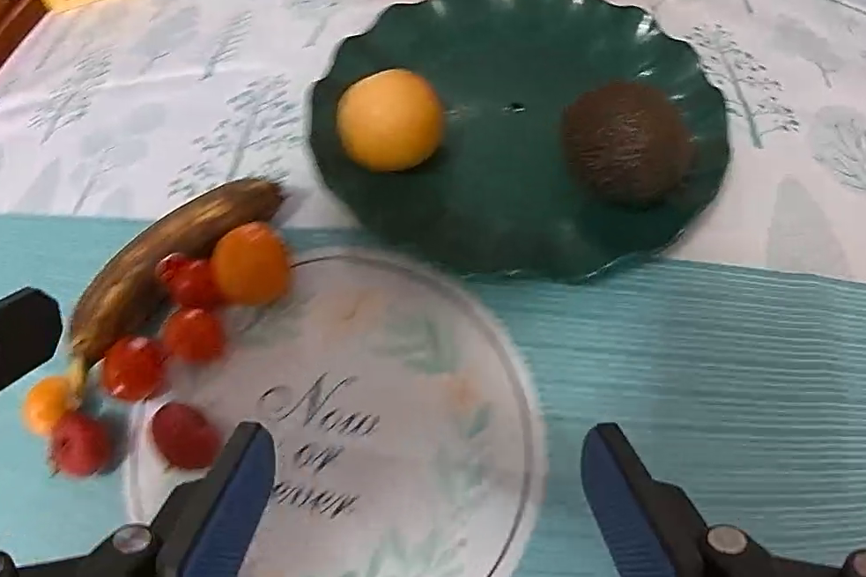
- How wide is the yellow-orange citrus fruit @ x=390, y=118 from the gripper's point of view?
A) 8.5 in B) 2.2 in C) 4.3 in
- B) 2.2 in
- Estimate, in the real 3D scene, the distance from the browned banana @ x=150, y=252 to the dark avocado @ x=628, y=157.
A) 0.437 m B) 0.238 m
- B) 0.238 m
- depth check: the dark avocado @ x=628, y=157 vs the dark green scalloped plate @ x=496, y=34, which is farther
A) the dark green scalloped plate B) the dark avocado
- A) the dark green scalloped plate
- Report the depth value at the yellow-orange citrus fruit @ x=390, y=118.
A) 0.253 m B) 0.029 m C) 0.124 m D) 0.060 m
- A) 0.253 m
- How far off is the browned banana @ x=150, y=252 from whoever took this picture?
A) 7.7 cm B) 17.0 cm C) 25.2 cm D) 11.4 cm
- C) 25.2 cm
